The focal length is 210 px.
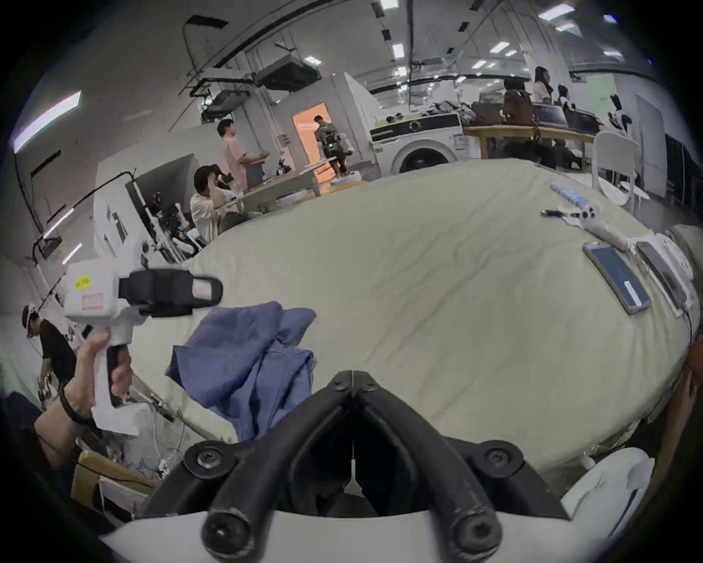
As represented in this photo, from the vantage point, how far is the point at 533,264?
225 mm

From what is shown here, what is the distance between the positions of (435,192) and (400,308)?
476mm

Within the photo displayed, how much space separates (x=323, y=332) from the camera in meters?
0.27

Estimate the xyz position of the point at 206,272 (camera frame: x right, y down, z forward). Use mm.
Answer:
(-575, -37, 697)

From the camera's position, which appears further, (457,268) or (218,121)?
(218,121)

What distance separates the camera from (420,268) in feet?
1.01

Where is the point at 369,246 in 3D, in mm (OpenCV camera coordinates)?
(37, -72, 418)

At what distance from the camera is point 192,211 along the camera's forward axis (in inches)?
59.80

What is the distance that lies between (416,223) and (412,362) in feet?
1.07

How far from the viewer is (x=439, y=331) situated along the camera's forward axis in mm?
214

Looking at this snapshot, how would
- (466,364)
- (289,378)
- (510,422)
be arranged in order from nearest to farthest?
(510,422) → (466,364) → (289,378)

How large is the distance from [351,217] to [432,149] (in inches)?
37.32

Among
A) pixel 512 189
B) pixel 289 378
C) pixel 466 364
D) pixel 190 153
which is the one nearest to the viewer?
pixel 466 364

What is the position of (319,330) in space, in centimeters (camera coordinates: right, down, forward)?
(-4.4, 6.6, 27.9)

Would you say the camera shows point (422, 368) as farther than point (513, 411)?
Yes

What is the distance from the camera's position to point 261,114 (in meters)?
4.28

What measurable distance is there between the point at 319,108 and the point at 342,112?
27.63 inches

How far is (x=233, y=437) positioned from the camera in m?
0.18

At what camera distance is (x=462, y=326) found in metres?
0.21

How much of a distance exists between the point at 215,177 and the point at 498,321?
7.275 feet

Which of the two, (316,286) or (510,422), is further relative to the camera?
(316,286)

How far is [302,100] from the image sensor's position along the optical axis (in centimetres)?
442.6

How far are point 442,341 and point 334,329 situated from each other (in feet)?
0.45
